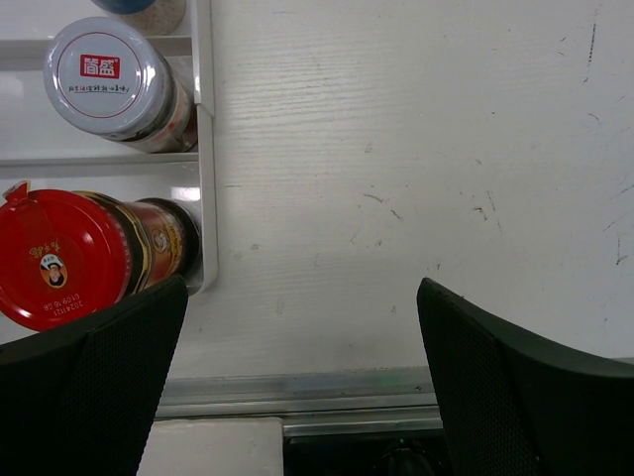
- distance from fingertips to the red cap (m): 0.105
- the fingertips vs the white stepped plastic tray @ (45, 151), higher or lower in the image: lower
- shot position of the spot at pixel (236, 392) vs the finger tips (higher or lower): lower
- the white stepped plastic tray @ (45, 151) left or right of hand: left
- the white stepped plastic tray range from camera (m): 0.298
